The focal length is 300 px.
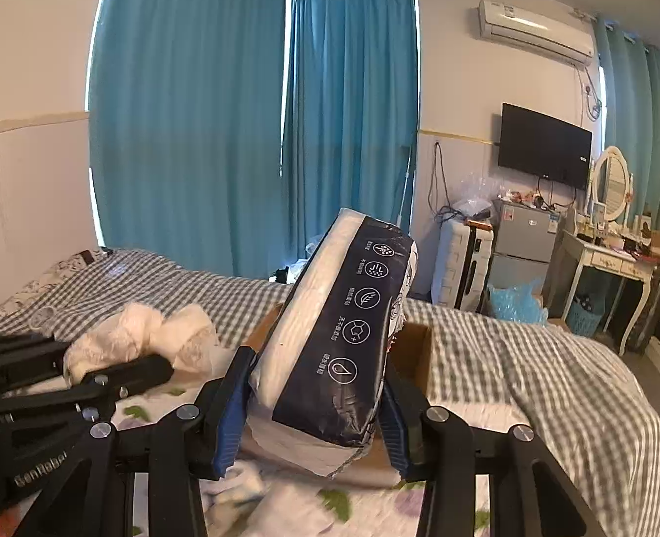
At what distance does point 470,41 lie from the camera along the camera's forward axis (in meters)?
1.471

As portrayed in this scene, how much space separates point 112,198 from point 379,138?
1.722m

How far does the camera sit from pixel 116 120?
78.2 cm

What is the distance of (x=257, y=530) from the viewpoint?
0.193m

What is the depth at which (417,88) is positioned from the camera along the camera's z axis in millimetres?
1770

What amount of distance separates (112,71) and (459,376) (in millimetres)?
1318

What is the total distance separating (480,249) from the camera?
1.564 meters

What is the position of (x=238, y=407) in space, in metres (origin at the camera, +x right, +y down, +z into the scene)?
(-0.028, 0.043, 0.084)

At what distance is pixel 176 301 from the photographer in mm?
604

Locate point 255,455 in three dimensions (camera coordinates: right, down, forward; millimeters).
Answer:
(-83, 216, 296)

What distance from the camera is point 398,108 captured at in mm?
1874

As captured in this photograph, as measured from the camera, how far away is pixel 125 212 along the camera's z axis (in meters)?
0.940

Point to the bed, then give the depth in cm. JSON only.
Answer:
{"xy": [533, 364], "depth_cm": 44.2}

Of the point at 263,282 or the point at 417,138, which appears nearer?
the point at 263,282

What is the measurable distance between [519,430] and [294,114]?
2283mm

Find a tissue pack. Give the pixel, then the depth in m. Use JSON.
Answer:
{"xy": [337, 339], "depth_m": 0.103}

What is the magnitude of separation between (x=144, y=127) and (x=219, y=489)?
47.19 inches

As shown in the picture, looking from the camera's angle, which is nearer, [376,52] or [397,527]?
[397,527]

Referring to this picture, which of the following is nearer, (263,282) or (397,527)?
(397,527)
